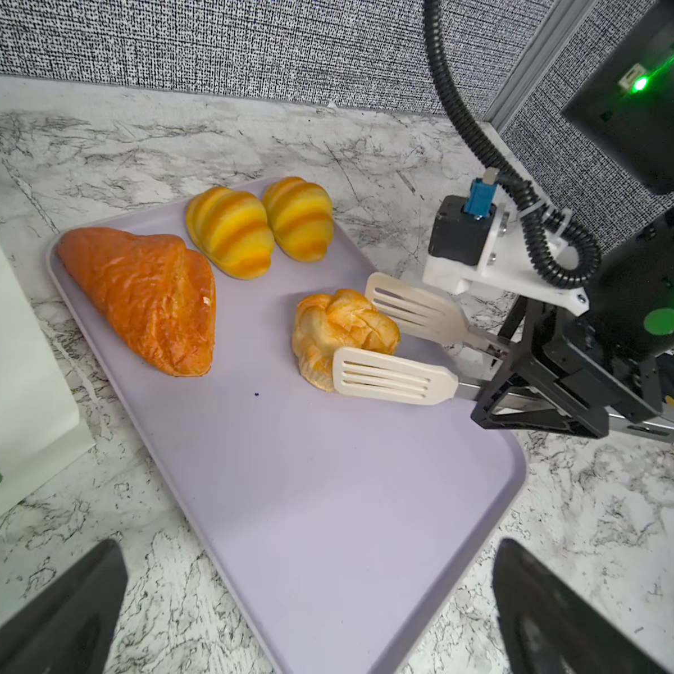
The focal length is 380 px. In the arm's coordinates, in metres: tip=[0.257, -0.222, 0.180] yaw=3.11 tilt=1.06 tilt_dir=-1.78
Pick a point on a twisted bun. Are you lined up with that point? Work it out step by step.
Twisted bun: at (338, 333)
Going straight down, the gripper lands at: (215, 586)
Gap right in the image ≈ 0.070 m
Gap up in the image ≈ 0.156 m
Image right, in the arm's axes = (cos(yaw), sin(yaw)) = (cos(3.11), sin(3.11)) = (-1.000, 0.032)
Image up, in the arm's axes = (-sin(yaw), cos(yaw)) = (-0.032, -1.000)
Move = gap right × image right + gap up × image up = 0.070 × (-1.000, 0.032) + 0.156 × (-0.032, -1.000) = (-0.075, -0.154) m
Target = tip + move = (0.257, -0.222) + (-0.075, -0.154) = (0.182, -0.376) m
Distance to move = √((-0.075)² + (-0.154)²) = 0.171 m
Lined up (within 0.02 m)? 0.171 ≥ 0.02, so no
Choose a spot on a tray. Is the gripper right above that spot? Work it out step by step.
Tray: at (334, 495)
Going straight down, the gripper lands at: (215, 586)
Gap right in the image ≈ 0.080 m
Gap up in the image ≈ 0.055 m
Image right, in the arm's axes = (cos(yaw), sin(yaw)) = (cos(3.11), sin(3.11)) = (-1.000, 0.032)
Image up, in the arm's axes = (-sin(yaw), cos(yaw)) = (-0.032, -1.000)
Move = gap right × image right + gap up × image up = 0.080 × (-1.000, 0.032) + 0.055 × (-0.032, -1.000) = (-0.082, -0.052) m
Target = tip + move = (0.257, -0.222) + (-0.082, -0.052) = (0.175, -0.274) m
Distance to move = √((-0.082)² + (-0.052)²) = 0.097 m
Lined up (within 0.02 m)? 0.097 ≥ 0.02, so no
